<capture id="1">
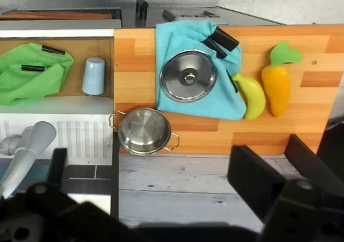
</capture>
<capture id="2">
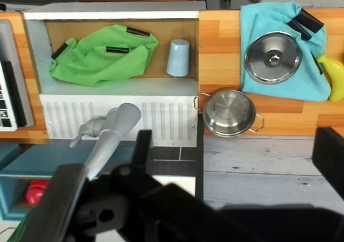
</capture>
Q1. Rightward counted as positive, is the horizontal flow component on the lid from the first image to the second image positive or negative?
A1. Positive

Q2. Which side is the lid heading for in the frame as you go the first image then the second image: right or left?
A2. Right

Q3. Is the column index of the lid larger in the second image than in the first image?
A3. Yes

